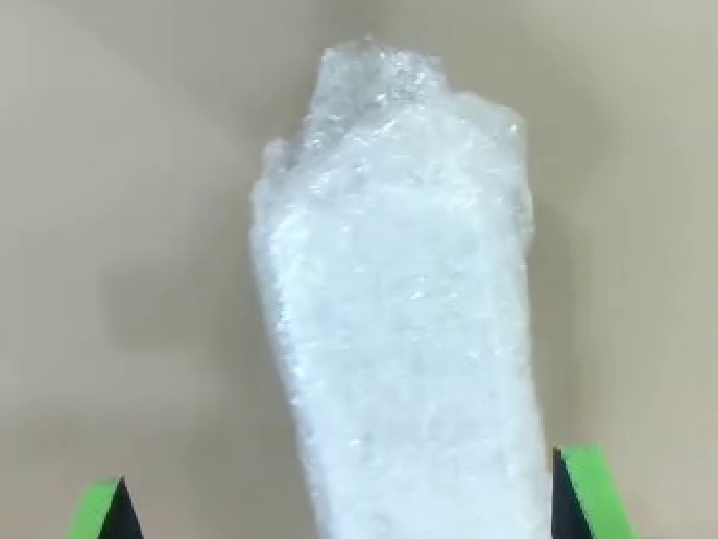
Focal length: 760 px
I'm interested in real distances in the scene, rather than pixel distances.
[INFO] the spot at (564, 49) / the spot at (566, 199) distance: 2 in.
[INFO] farther of the spot at (466, 247) and the spot at (664, 354): The spot at (664, 354).
[INFO] depth to the spot at (80, 222): 9 in.
[INFO] the spot at (564, 49) depth from viewpoint: 9 in.
[INFO] sensor-to-spot at (226, 310) distance: 10 in.
